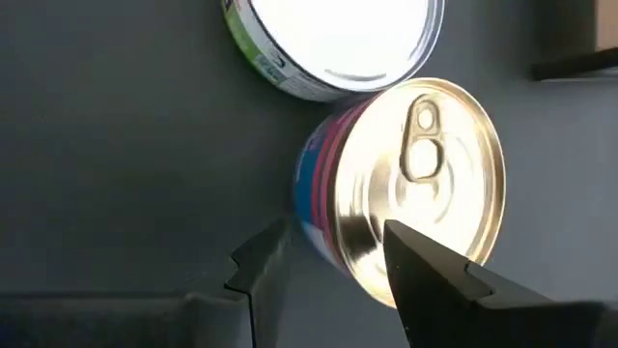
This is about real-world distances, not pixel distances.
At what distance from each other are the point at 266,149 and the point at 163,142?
4.0 cm

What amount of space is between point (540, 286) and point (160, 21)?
0.298 meters

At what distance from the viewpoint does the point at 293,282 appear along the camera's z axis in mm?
144

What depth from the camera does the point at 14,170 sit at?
3.85 inches

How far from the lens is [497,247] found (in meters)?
0.213

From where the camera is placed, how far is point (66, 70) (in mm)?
103

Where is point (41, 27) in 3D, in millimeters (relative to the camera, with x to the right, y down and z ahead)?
(-87, -47, 99)

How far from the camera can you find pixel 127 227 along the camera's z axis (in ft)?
0.370

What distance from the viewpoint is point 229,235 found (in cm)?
12.9

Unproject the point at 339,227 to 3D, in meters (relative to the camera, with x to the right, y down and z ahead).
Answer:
(0.009, 0.017, 0.102)

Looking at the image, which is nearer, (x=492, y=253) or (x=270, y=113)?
(x=270, y=113)

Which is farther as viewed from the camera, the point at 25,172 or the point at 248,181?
the point at 248,181

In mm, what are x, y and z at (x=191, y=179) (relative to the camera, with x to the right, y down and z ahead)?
(-47, 2, 122)

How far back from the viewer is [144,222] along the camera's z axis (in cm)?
11.5

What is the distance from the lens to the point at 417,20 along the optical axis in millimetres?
123

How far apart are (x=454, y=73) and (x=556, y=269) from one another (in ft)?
0.605

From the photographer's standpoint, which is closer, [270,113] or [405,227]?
[405,227]

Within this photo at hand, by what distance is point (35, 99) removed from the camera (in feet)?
0.326

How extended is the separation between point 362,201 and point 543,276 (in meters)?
0.220

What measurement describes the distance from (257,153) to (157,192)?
41 millimetres

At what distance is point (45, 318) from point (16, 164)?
0.302 feet

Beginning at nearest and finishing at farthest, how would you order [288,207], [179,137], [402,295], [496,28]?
[402,295], [179,137], [288,207], [496,28]

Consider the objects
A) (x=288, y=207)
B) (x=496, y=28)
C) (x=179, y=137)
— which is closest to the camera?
(x=179, y=137)
